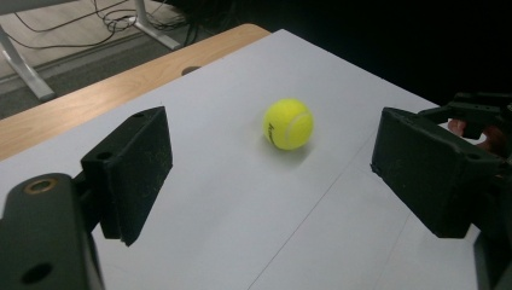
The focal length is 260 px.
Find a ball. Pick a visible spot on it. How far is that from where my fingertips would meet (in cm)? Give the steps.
Where the fingertips would meet: pixel (267, 133), depth: about 10.8 cm
Ball: pixel (288, 125), depth: about 32.0 cm
Forward = object depth - fingertip depth = 32.0 - 10.8 = 21.2 cm
Right of the fingertips: about 3.5 cm
Down from the fingertips: about -2.0 cm
Total distance = sqrt(forward^2 + right^2 + down^2) = sqrt(21.2^2 + 3.5^2 + (-2.0)^2) = 21.6 cm
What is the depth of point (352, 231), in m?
0.296
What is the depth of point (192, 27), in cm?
196.6
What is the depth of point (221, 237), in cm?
27.2
